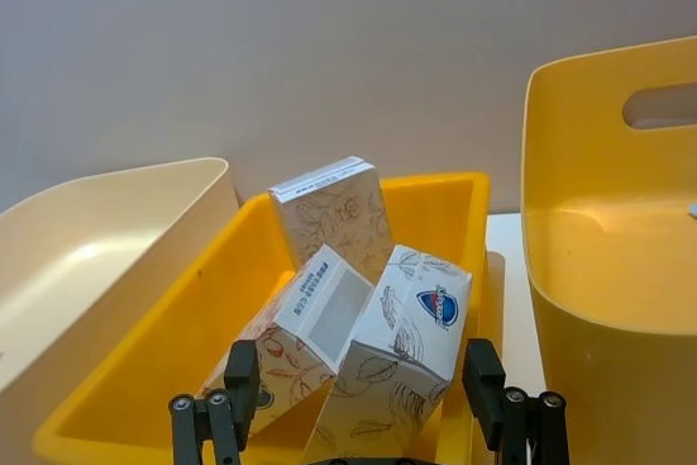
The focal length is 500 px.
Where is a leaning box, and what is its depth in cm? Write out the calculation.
Position in the image: (400, 337)
Edges: (348, 349), (447, 388)
Span in pixels = sqrt((447 - 348)**2 + (388 - 349)**2) = 106 px
True span ~ 3.3 cm
Distance = focal length * true span / span in pixels = 500 * 3.3 / 106 = 15.6 cm
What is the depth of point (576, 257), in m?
0.341
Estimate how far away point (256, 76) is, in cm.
42.1
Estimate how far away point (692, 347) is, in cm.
11.4
